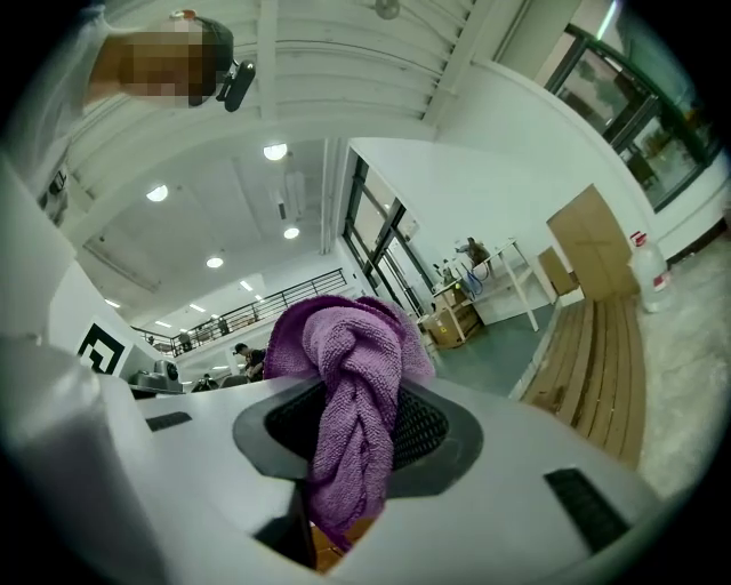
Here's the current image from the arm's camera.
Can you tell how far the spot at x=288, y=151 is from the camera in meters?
3.39
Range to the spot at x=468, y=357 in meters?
1.52
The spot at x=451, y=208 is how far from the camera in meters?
2.08
